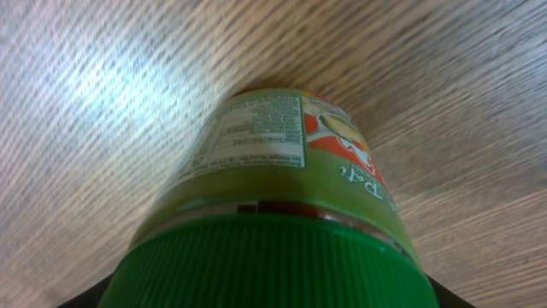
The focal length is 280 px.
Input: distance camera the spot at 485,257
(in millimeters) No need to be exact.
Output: About 135 mm.
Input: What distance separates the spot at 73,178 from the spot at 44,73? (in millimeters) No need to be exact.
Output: About 49 mm.
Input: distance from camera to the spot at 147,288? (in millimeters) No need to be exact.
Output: About 50 mm.
